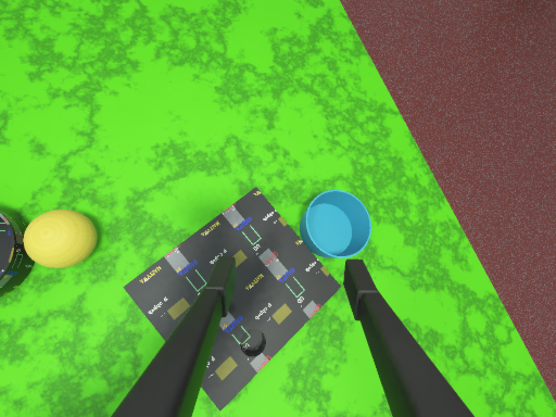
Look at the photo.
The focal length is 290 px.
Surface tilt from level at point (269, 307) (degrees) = 0
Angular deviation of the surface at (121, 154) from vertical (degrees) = 90
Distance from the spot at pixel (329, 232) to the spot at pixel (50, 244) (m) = 0.339
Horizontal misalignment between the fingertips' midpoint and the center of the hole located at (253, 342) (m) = 0.071
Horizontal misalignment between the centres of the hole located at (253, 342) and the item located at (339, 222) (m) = 0.184
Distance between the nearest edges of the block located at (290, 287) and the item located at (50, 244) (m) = 0.055
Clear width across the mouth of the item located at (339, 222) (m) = 0.090
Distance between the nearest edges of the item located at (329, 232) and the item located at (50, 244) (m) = 0.254
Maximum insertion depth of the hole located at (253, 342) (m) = 0.029
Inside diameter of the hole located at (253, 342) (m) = 0.031
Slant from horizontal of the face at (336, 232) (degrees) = 0
